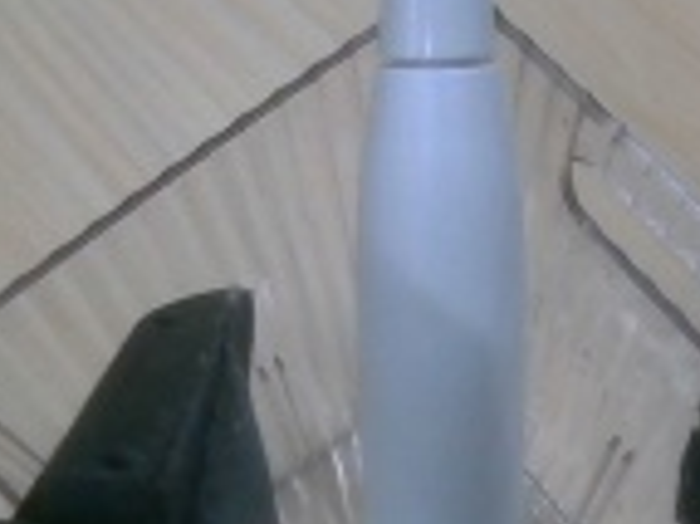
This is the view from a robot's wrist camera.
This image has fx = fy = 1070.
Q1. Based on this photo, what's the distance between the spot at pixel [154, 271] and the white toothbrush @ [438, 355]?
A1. 1.8 in

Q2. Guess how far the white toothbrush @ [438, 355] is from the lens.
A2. 5.3 in

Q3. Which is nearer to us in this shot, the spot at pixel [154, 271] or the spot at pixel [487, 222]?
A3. the spot at pixel [487, 222]

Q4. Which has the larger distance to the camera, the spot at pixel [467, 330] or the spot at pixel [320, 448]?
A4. the spot at pixel [320, 448]

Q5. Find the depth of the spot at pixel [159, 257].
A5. 6.0 in

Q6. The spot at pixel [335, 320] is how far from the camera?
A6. 7.8 in

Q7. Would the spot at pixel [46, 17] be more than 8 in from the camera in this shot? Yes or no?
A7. yes

